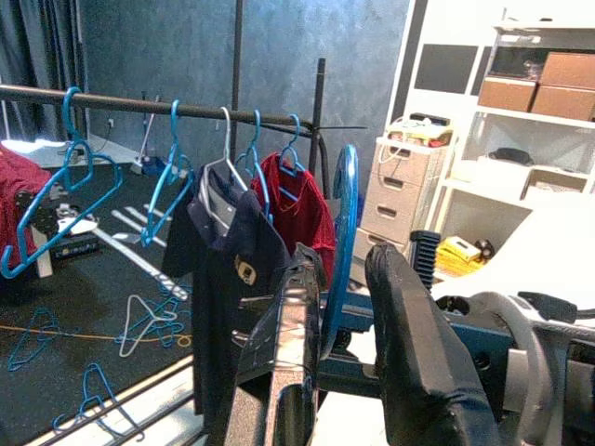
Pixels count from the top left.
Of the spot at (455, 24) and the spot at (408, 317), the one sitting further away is the spot at (455, 24).
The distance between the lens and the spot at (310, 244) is 27 in.
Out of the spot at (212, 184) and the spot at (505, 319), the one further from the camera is the spot at (212, 184).
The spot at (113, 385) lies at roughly 40 in from the camera.
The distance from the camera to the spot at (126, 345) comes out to 45 in.
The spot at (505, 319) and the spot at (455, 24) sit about 70 in from each other.
